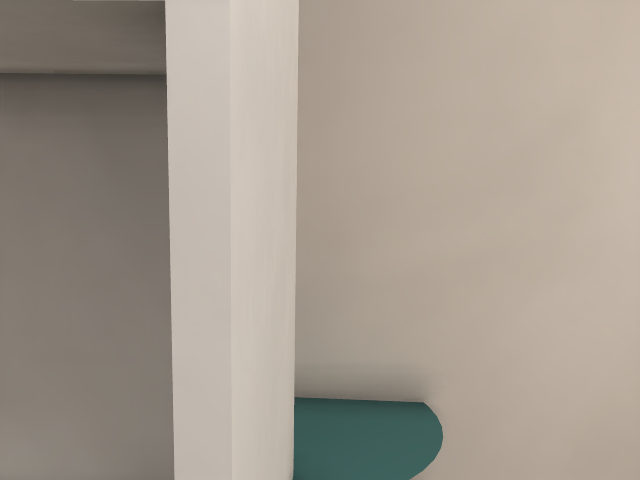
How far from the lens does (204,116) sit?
0.191 meters

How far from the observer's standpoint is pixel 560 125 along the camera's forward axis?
0.532m

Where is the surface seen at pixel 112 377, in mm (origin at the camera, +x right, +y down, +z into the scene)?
(-140, 93, 411)

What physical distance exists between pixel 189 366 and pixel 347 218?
0.363 metres

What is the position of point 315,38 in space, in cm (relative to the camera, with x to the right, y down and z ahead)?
(-0.4, -17.7, 53.4)

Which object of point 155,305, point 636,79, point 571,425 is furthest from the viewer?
point 571,425

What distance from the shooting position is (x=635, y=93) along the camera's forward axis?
52.5 centimetres

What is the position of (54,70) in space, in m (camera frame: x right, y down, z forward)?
(-0.161, -0.103, 0.368)

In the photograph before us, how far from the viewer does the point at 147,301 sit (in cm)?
40.2

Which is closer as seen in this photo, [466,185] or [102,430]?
[102,430]

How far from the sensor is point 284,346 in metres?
0.363

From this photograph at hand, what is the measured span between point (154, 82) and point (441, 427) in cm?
36.3

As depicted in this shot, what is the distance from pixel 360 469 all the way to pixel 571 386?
235 mm

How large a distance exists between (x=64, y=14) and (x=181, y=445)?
153 millimetres

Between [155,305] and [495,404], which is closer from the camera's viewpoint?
[155,305]

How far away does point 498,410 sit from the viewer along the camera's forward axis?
57.3cm

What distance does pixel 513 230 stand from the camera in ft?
1.798

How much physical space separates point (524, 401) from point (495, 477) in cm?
8.1

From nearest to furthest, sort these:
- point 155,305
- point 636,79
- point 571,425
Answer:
point 155,305 < point 636,79 < point 571,425

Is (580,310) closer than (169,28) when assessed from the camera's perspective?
No

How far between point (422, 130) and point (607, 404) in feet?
1.009

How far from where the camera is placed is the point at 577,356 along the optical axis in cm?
56.1

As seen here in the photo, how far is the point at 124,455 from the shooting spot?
16.51 inches
